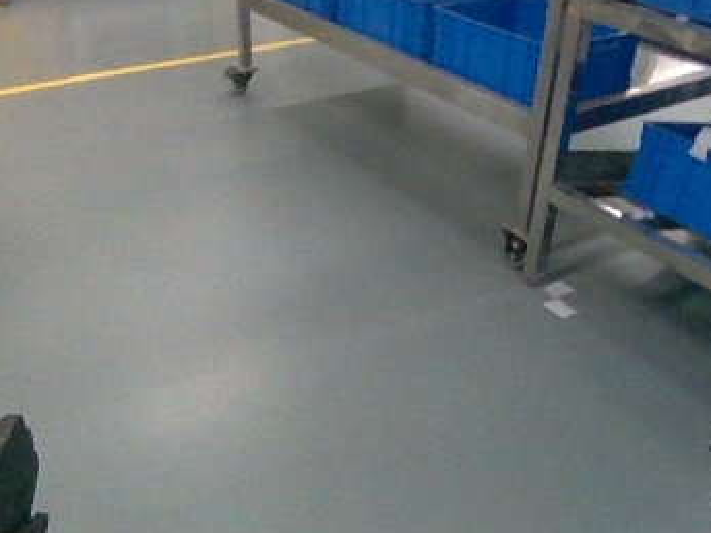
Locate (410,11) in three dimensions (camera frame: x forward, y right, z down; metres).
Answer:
(2.253, 0.145, -0.688)

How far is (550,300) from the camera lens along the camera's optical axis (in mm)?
1988

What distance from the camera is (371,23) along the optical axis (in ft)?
7.938

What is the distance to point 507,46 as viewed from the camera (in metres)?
1.991

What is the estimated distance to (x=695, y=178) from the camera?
1716 mm

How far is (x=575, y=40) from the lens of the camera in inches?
68.01

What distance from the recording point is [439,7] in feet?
7.121

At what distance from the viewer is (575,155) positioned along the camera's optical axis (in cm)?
197.5

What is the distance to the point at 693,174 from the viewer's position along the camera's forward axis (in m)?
1.718

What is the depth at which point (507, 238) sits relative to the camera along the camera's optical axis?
2.116 meters
